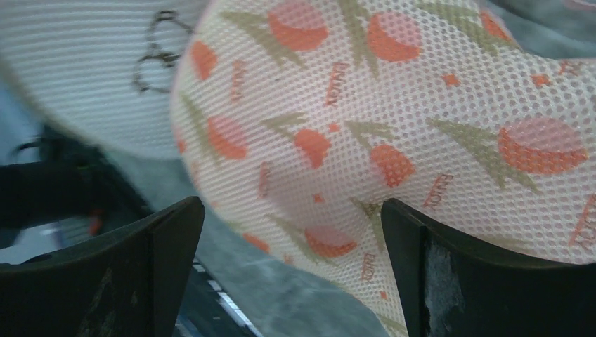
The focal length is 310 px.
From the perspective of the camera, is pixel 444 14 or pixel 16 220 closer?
pixel 444 14

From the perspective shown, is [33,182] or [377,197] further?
[33,182]

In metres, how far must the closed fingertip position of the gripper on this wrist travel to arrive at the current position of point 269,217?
0.032

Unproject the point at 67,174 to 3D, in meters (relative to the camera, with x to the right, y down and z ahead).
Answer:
(-0.237, 0.007, 0.303)

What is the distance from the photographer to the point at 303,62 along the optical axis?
5.89 inches

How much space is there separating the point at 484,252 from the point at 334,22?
11.6cm

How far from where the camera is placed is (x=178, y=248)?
0.118 m

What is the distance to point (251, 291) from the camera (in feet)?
0.824

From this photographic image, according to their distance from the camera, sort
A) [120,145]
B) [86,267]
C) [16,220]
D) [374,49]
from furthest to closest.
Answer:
[16,220] > [120,145] > [374,49] > [86,267]

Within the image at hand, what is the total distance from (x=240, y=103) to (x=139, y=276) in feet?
0.328

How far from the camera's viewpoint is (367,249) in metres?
0.167

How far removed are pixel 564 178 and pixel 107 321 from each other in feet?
0.504

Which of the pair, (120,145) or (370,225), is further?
(120,145)

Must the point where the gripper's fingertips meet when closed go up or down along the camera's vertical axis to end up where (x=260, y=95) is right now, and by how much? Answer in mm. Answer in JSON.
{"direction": "up", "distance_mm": 56}

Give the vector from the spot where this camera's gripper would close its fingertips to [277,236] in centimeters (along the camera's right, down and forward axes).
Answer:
(-1.0, 2.2, 2.9)

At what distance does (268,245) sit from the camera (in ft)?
0.604

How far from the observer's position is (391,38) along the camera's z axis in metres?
0.136

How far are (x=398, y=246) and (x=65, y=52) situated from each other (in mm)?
204

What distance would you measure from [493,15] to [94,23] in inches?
7.92

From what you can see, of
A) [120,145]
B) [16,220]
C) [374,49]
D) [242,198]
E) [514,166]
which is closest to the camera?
[514,166]

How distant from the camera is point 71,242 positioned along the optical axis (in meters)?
0.368

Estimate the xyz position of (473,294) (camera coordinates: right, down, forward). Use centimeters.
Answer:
(3.9, 2.9, 6.9)

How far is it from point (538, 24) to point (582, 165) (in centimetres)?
8.1

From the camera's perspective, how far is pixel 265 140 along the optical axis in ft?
0.543

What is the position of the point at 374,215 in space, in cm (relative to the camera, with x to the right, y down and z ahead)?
(3.5, 2.4, 15.2)

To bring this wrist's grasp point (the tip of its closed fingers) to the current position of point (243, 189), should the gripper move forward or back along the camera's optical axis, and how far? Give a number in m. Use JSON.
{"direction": "forward", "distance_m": 0.029}

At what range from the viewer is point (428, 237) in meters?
0.094
